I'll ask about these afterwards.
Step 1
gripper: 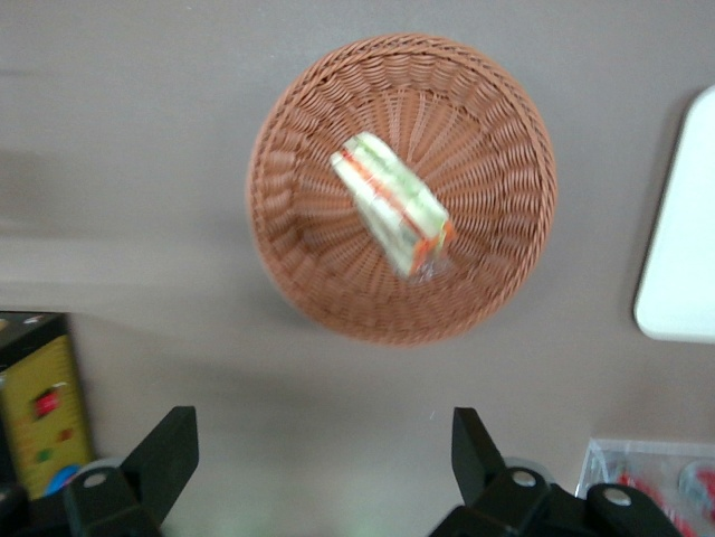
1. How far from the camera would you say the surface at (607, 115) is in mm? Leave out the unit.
433
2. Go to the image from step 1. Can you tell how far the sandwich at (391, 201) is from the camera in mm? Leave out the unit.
366
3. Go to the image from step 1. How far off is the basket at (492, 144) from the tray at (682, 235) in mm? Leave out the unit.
233
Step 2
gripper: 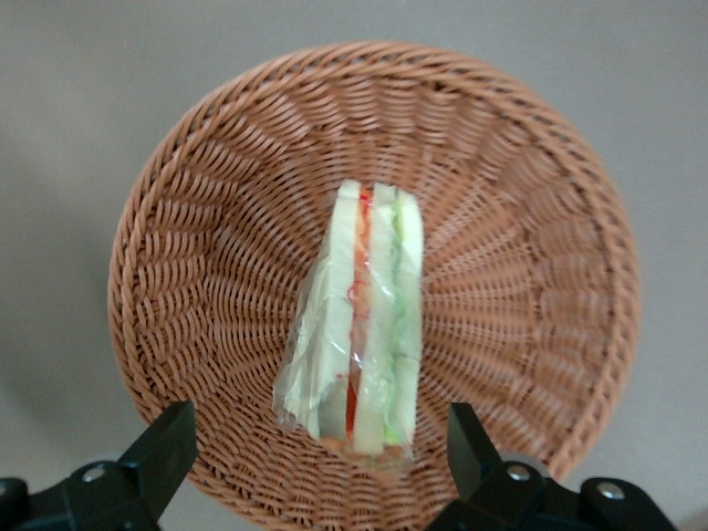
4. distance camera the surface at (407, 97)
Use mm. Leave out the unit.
230
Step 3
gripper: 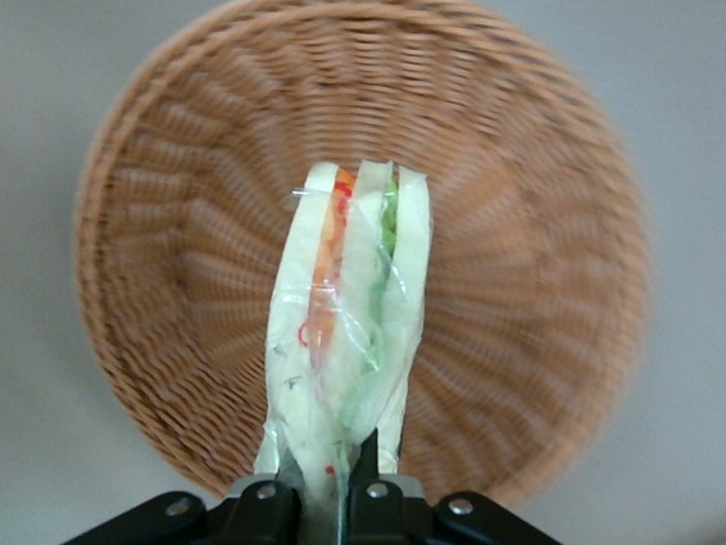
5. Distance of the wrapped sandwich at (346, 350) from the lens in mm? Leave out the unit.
140
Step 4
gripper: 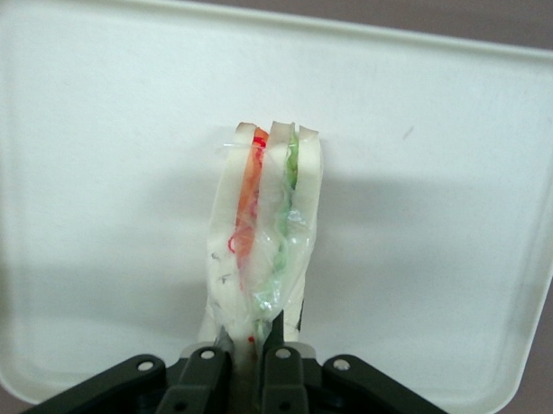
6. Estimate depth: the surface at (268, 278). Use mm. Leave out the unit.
154
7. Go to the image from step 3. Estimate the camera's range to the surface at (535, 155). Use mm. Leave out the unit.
249
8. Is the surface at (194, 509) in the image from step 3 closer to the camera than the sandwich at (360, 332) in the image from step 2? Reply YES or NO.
YES.
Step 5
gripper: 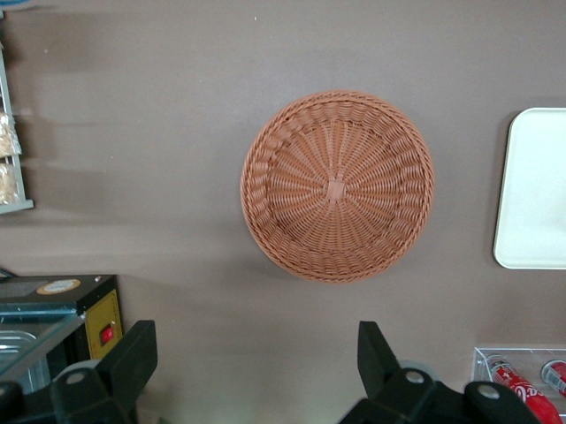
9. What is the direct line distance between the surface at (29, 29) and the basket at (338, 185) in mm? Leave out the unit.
548
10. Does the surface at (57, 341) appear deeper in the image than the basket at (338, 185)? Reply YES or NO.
NO.
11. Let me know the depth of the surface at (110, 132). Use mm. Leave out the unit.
567
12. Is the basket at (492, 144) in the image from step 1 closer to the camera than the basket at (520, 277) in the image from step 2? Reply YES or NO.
NO.
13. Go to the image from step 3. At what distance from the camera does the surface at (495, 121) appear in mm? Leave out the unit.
252
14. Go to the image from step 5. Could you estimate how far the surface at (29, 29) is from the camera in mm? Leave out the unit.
540
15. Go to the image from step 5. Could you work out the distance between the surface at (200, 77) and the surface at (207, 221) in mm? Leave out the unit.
235
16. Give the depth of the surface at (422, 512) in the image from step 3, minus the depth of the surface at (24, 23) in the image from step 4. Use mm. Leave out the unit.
-88
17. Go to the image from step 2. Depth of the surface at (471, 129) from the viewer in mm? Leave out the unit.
238
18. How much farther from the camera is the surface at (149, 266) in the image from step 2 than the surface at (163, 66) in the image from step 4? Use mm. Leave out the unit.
41
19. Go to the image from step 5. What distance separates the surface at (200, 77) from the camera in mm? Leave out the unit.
547
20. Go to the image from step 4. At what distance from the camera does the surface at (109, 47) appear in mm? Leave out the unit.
205
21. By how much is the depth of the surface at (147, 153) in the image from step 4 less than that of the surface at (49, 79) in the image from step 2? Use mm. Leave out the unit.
63
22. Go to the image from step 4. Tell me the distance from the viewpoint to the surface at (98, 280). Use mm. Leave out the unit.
234
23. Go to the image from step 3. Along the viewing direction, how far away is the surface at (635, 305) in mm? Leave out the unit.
230
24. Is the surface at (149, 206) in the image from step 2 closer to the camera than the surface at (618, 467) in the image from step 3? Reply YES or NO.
YES.
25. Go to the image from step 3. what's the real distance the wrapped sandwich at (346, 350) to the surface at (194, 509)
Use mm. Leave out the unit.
55
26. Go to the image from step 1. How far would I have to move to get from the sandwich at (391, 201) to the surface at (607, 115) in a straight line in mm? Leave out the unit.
252
